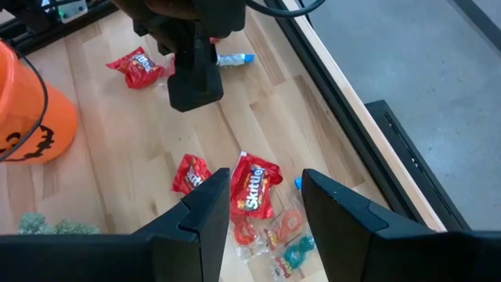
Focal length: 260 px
sideways move to the red packet at (192,175) = 8.3 centimetres to the left
sideways move to the orange bucket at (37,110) = 27.1 centimetres to the left
the orange bucket distance to camera = 31.0 centimetres
